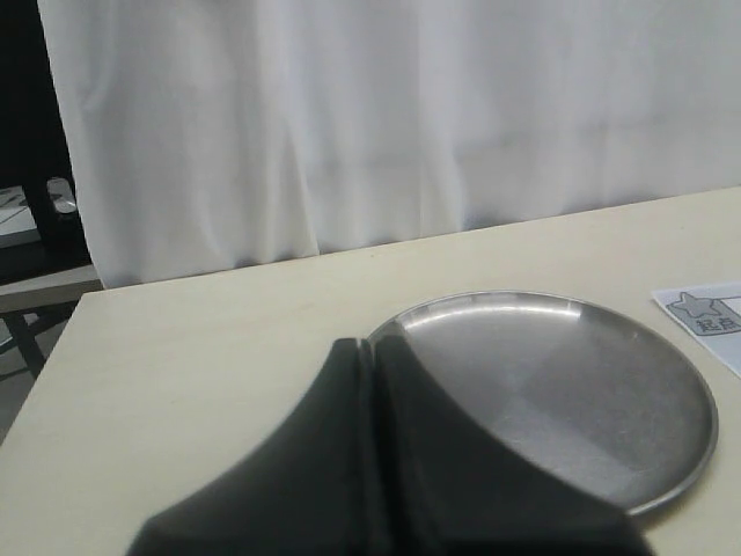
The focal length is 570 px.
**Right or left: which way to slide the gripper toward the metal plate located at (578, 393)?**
right

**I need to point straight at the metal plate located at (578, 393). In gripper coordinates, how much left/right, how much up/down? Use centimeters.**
15.0 cm right; 16.9 cm down

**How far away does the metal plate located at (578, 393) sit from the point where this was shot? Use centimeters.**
41.5 cm

